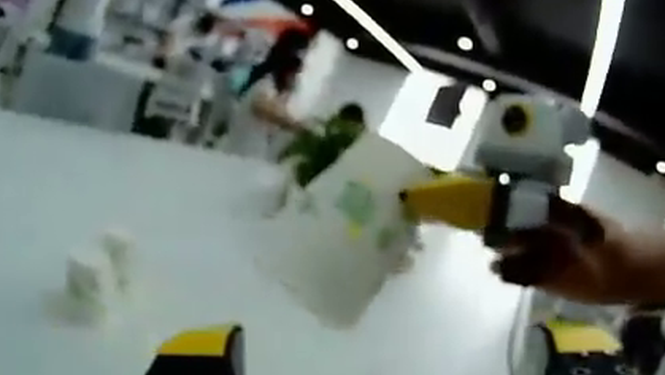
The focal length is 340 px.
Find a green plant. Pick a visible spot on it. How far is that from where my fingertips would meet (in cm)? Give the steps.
Where the fingertips would meet: at (374, 314), depth ≈ 12.4 cm
Green plant: at (316, 150), depth ≈ 80.5 cm
Ahead = object depth − fingertip depth = 80.5 − 12.4 = 68.1 cm
Right of the fingertips ≈ -15.2 cm
Down from the fingertips ≈ -13.2 cm
Total distance = √(ahead² + right² + down²) = √(68.1² + (-15.2)² + (-13.2)²) = 71.0 cm
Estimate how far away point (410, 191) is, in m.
0.155
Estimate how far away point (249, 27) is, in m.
4.901
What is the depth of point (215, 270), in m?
0.492
